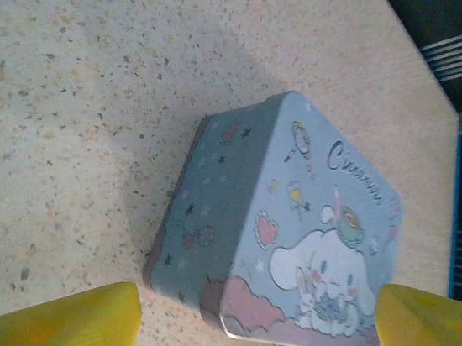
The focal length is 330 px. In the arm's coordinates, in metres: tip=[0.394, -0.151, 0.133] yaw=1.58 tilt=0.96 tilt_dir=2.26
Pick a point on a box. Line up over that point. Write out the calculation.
Box: at (320, 222)
Where the gripper would land: (93, 253)
Offset right in the picture: about 0.098 m
Offset up in the picture: about 0.016 m
Picture right, in the arm's axes = (cos(yaw), sin(yaw)) = (cos(1.58), sin(1.58)) = (-0.009, 1.000)
Picture up, in the arm's axes = (-sin(yaw), cos(yaw)) = (-1.000, -0.009)
Move = offset right * picture right + offset up * picture up = 0.098 * (-0.009, 1.000) + 0.016 * (-1.000, -0.009) = (-0.017, 0.098) m
New position = tip + move = (0.394, -0.151) + (-0.017, 0.098) = (0.377, -0.053) m
Distance to move = sqrt((-0.017)^2 + 0.098^2) = 0.099 m
Already lined up (within 0.02 m)? 0.099 >= 0.02, so no
